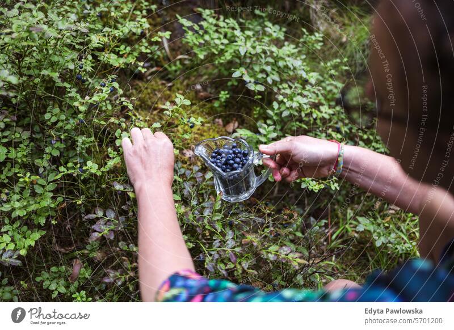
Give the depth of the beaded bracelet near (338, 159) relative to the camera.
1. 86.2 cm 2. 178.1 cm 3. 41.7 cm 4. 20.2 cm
1
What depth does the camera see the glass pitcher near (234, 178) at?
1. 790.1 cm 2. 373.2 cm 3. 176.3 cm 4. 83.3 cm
4
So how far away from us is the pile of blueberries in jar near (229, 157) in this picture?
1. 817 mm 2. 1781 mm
1
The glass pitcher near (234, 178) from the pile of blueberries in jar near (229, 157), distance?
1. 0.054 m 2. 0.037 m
2
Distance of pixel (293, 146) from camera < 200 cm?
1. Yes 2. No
1
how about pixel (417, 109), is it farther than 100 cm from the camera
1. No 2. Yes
1
